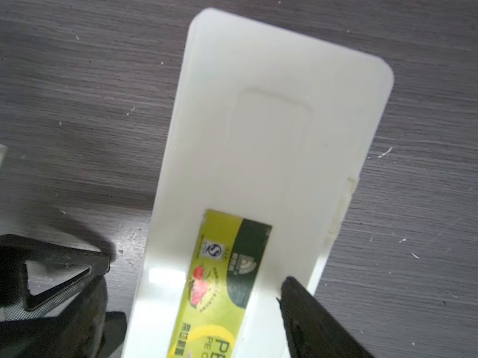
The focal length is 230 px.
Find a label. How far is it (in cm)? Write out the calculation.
Pixel: (232, 238)
Edges: (186, 282), (248, 300)
Span in the image = sqrt((248 - 186)^2 + (300 - 282)^2) = 65 px
Real span: about 3.0 cm
Distance = focal length * real span / span in the image = 230 * 3.0 / 65 = 10.6 cm
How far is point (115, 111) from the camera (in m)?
0.180
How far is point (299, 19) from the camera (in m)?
0.162
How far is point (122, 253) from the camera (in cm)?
20.0
